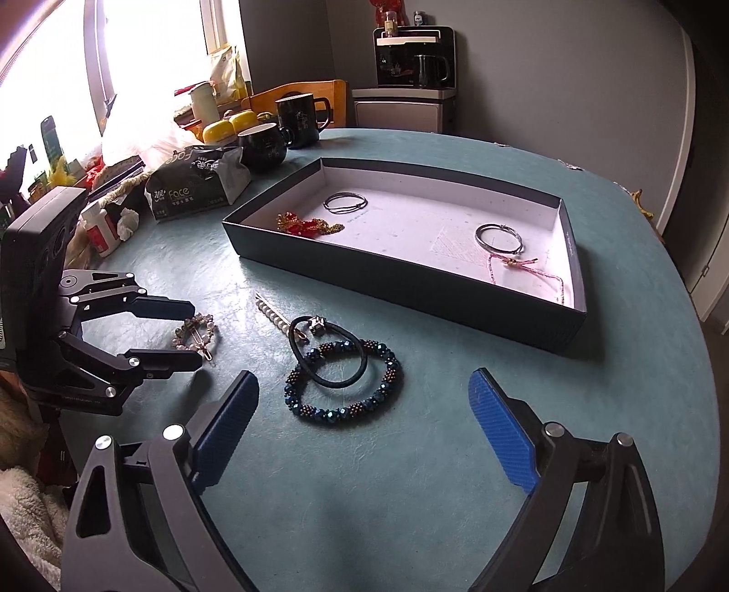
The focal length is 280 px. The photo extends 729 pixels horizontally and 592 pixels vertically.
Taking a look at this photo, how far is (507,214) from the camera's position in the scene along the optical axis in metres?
0.264

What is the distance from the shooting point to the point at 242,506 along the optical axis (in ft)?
0.351

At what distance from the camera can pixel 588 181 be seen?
1.195ft

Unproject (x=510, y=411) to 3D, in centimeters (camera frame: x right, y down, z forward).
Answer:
(4.9, 3.7, 7.7)

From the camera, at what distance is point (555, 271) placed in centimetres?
20.2

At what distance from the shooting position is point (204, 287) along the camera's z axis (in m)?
0.234

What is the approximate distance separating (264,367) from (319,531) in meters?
0.107

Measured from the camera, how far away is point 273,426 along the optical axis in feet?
0.465

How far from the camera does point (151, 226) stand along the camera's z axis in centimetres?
36.3

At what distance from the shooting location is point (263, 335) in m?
0.189

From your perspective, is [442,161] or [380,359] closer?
[380,359]

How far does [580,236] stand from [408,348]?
25.3 centimetres

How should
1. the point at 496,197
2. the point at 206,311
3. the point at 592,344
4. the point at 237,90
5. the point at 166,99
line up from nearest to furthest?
the point at 592,344 → the point at 206,311 → the point at 496,197 → the point at 166,99 → the point at 237,90

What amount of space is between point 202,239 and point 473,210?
1.036 ft

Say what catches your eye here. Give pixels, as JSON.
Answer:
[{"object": "blue beaded bracelet", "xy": [346, 387]}, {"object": "black hair tie", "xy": [337, 360]}]

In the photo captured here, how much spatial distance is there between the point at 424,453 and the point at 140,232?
0.501 metres

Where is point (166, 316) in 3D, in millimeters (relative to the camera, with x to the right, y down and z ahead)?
(-157, 14, 188)

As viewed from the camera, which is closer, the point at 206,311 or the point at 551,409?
the point at 551,409
